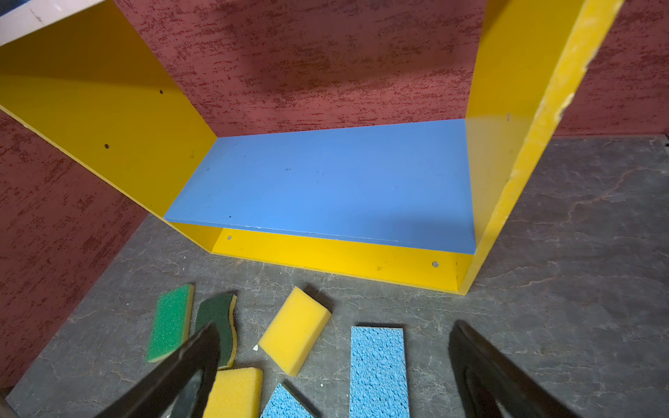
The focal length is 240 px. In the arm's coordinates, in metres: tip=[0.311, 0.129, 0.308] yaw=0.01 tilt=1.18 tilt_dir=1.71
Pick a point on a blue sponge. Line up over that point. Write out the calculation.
Blue sponge: pixel (379, 394)
Spot straight below the gripper: (392, 392)
Gap right in the picture ≈ -0.016 m
Gap up in the picture ≈ -0.002 m
Picture right, in the arm's axes = (cos(yaw), sin(yaw)) = (cos(0.01), sin(0.01)) = (1.000, 0.010)
Picture up, in the arm's axes = (-sin(yaw), cos(yaw)) = (-0.010, 1.000)
Move = gap right · picture right + gap up · picture up = -0.016 · (1.000, 0.010) + (-0.002) · (-0.010, 1.000) = (-0.016, -0.002) m
New position = tip + move = (0.311, 0.129) + (-0.016, -0.002) = (0.295, 0.127) m
Length of the move = √((-0.016)² + (-0.002)²) = 0.016 m
Lined up already (within 0.02 m)? 0.016 < 0.02, so yes
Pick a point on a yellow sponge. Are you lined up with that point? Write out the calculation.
Yellow sponge: pixel (293, 331)
Spot straight below the gripper: (392, 392)
Gap right in the picture ≈ -0.136 m
Gap up in the picture ≈ 0.069 m
Picture right, in the arm's axes = (cos(yaw), sin(yaw)) = (cos(0.01), sin(0.01)) = (1.000, 0.010)
Picture up, in the arm's axes = (-sin(yaw), cos(yaw)) = (-0.010, 1.000)
Move = gap right · picture right + gap up · picture up = -0.136 · (1.000, 0.010) + 0.069 · (-0.010, 1.000) = (-0.137, 0.068) m
New position = tip + move = (0.311, 0.129) + (-0.137, 0.068) = (0.174, 0.197) m
Length of the move = √((-0.137)² + 0.068²) = 0.153 m
Lined up (within 0.02 m)? 0.153 ≥ 0.02, so no
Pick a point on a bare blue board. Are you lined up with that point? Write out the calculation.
Bare blue board: pixel (377, 185)
Spot straight below the gripper: (392, 392)
Gap right in the picture ≈ 0.024 m (as if seen from straight overhead; perspective puts the point's pixel left of the landing spot)
Gap up in the picture ≈ 0.207 m
Picture right, in the arm's axes = (cos(yaw), sin(yaw)) = (cos(0.01), sin(0.01)) = (1.000, 0.010)
Picture up, in the arm's axes = (-sin(yaw), cos(yaw)) = (-0.010, 1.000)
Move = gap right · picture right + gap up · picture up = 0.024 · (1.000, 0.010) + 0.207 · (-0.010, 1.000) = (0.022, 0.207) m
New position = tip + move = (0.311, 0.129) + (0.022, 0.207) = (0.333, 0.336) m
Length of the move = √(0.022² + 0.207²) = 0.208 m
Lined up (within 0.02 m)? 0.208 ≥ 0.02, so no
